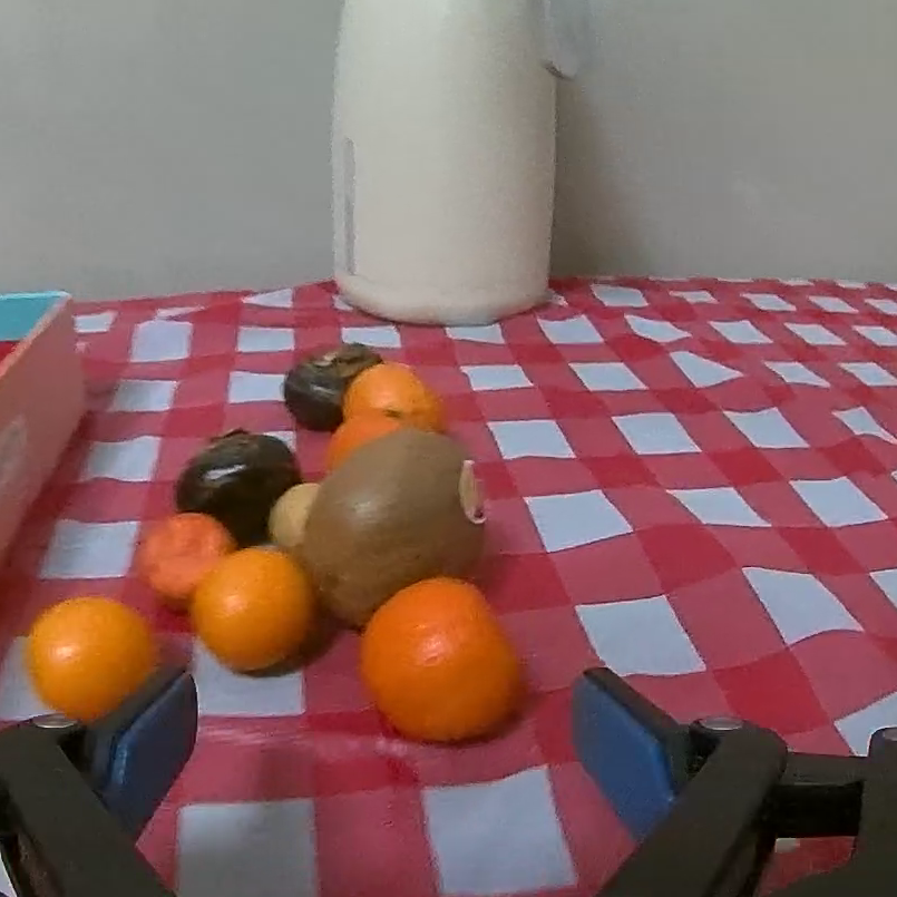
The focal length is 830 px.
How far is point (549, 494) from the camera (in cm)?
29.9
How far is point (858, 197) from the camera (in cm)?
58.5
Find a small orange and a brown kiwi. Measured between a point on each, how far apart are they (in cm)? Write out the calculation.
Small orange: at (91, 649), depth ≈ 18.9 cm
Brown kiwi: at (395, 518), depth ≈ 21.0 cm
Offset across the image ≈ 7.9 cm
Depth offset = 21.0 - 18.9 = 2.1 cm
Total distance = √(offset across the image² + depth offset²) = √(7.9² + 2.1²) = 8.2 cm
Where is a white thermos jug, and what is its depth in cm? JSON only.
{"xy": [462, 10], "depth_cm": 37.3}
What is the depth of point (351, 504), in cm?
21.2
